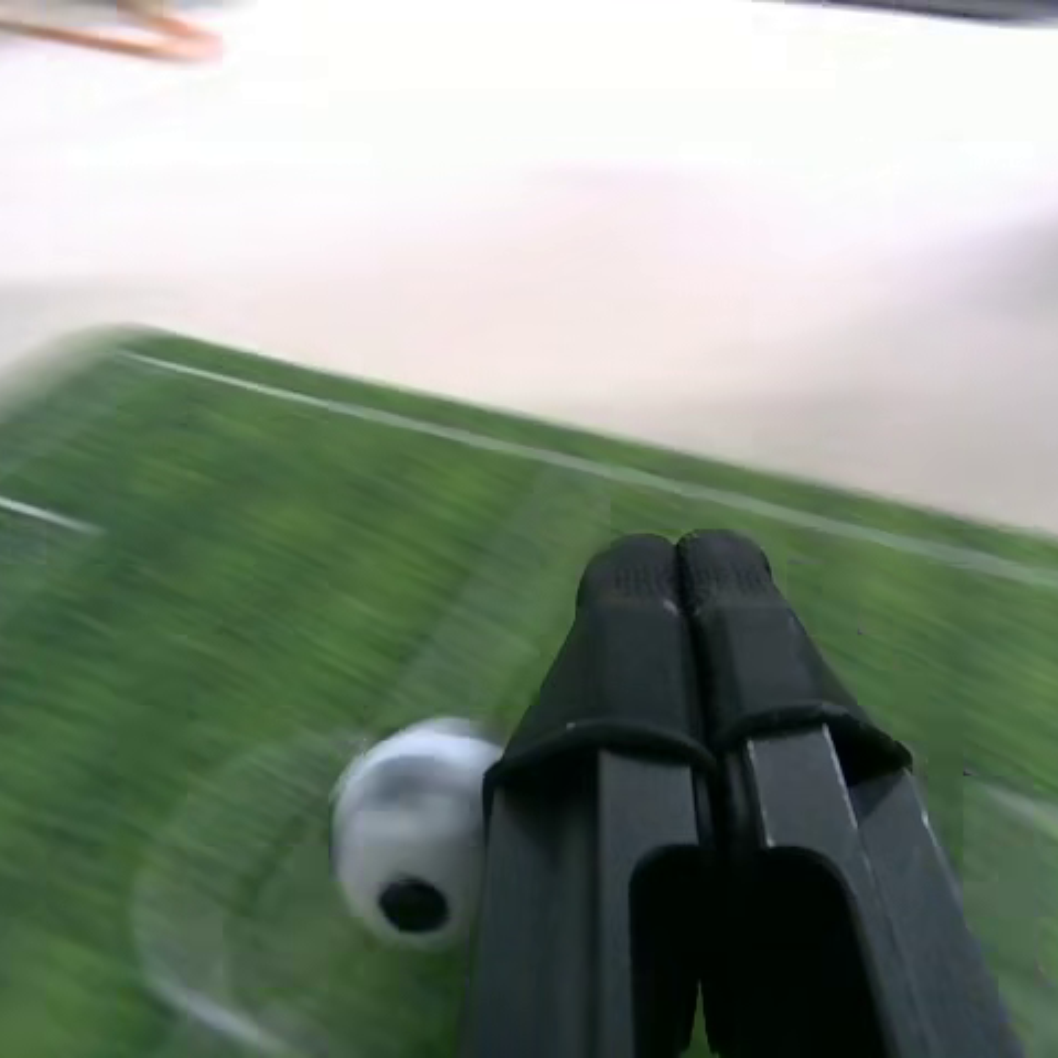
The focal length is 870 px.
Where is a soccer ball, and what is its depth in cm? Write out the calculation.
Pixel: (406, 803)
Endpoints: (391, 942), (424, 724)
Apparent size = √((424 − 391)² + (942 − 724)²) = 220 px
Real size ≈ 2.2 cm
Depth = focal length × real size ÷ apparent size = 870 × 2.2 ÷ 220 = 8.7 cm
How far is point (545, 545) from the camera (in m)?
0.154
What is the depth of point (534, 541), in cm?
15.5
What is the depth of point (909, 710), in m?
0.126
